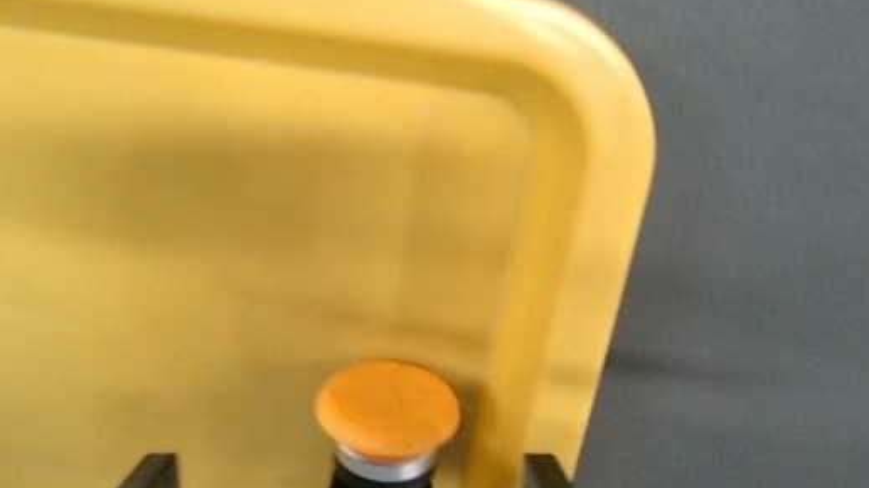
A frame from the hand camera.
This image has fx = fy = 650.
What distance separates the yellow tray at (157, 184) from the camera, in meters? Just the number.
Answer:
0.187
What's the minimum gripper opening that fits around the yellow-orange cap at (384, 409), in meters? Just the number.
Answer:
0.036
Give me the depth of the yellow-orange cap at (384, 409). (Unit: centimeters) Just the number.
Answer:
17.3
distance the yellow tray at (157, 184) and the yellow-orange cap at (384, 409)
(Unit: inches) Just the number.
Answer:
3.6
